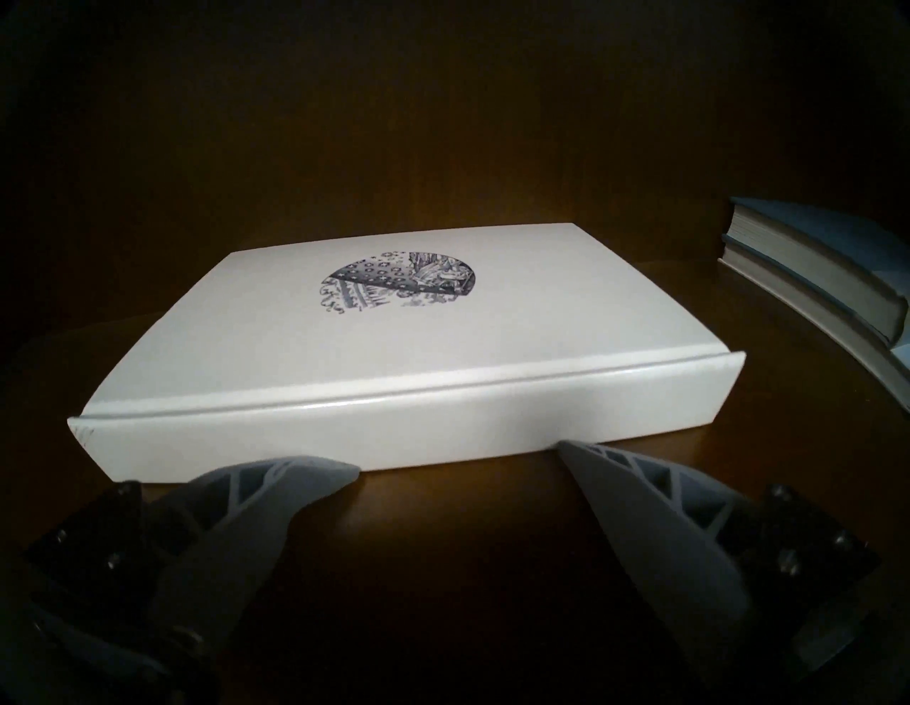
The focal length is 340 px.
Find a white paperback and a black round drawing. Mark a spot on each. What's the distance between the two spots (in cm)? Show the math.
White paperback: at (434, 346), depth ~ 10.8 cm
Black round drawing: at (424, 277), depth ~ 15.3 cm
Difference across the image ~ 3.2 cm
Depth difference = 15.3 - 10.8 = 4.5 cm
Distance = sqrt(difference across the image**2 + depth difference**2) = sqrt(3.2**2 + 4.5**2) = 5.5 cm
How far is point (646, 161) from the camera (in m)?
0.213
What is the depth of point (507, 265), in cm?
16.2
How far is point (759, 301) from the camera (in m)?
0.197
